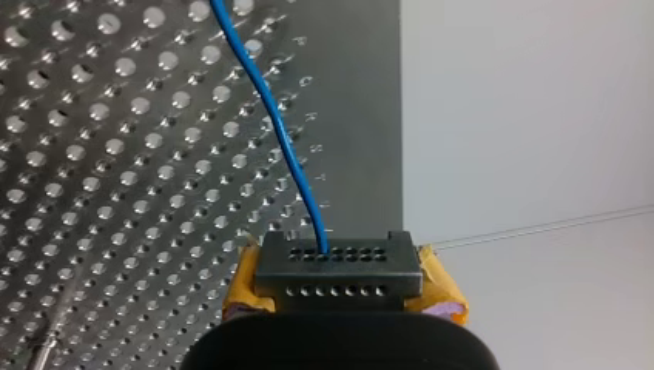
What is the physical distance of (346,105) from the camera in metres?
0.246

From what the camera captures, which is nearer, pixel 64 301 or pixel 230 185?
pixel 230 185

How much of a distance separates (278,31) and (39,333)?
25.9cm

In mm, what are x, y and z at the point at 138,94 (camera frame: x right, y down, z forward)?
(-93, -50, 228)

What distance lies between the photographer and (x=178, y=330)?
13.02 inches

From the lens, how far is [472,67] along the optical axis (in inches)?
10.09

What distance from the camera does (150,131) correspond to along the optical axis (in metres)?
0.240

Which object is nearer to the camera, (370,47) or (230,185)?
(370,47)

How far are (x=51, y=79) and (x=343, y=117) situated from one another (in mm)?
141

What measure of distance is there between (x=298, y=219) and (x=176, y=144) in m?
0.085

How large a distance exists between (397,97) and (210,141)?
102mm

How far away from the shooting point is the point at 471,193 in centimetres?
31.2

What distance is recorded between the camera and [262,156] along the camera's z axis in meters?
0.257

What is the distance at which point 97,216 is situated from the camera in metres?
0.265

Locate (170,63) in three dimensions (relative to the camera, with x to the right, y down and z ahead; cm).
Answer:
(-7.5, -6.4, 22.1)

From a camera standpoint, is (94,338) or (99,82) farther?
(94,338)

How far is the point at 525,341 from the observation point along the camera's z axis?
0.445 metres
